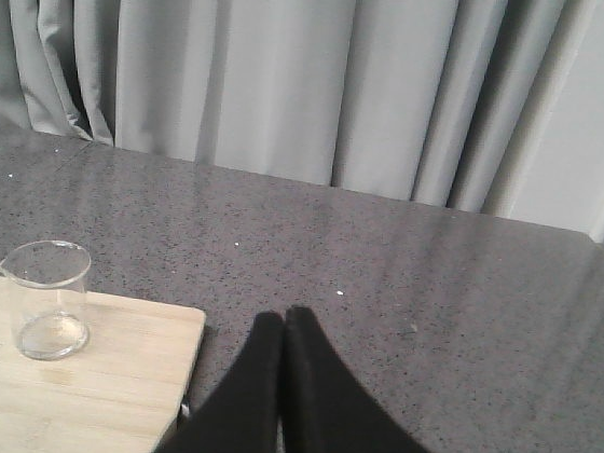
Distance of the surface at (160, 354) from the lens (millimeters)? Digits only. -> 357
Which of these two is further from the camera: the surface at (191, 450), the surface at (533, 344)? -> surface at (533, 344)
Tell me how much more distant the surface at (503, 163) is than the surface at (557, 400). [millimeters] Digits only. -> 288
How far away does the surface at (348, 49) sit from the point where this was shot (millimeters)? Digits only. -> 631
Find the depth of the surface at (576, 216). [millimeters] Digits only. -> 707
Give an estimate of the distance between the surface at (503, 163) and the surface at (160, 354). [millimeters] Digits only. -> 530
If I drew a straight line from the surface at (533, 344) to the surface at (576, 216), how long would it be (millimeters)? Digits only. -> 302
